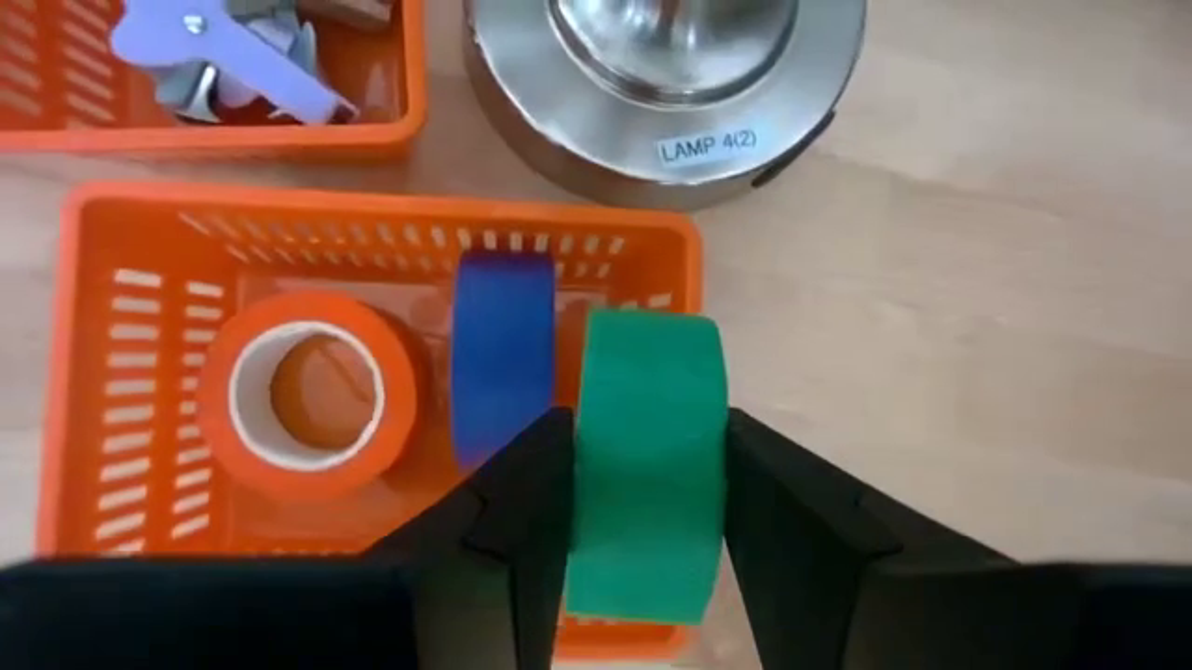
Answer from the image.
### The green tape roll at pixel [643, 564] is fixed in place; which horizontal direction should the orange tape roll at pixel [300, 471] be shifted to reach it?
right

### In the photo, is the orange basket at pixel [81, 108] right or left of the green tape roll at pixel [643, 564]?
left

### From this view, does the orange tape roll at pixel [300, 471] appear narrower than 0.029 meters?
No.

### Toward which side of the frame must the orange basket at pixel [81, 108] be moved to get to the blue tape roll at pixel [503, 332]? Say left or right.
right

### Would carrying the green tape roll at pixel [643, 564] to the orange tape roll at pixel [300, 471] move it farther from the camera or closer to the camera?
farther

